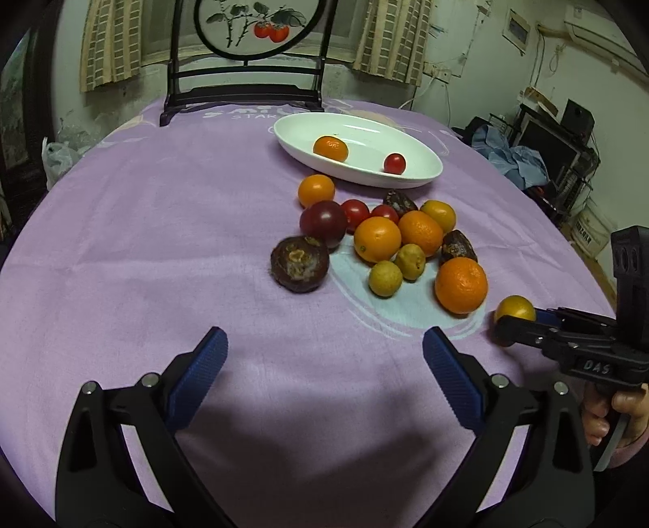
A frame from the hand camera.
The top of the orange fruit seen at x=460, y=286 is 34 millimetres above the tabletop.
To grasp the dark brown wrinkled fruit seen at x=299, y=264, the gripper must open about 40 millimetres.
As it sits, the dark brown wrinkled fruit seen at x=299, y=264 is 20 millimetres tall.
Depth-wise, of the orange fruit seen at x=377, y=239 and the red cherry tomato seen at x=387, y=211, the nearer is the orange fruit.
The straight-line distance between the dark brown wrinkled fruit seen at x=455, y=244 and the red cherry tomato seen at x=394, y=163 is 150 millimetres.
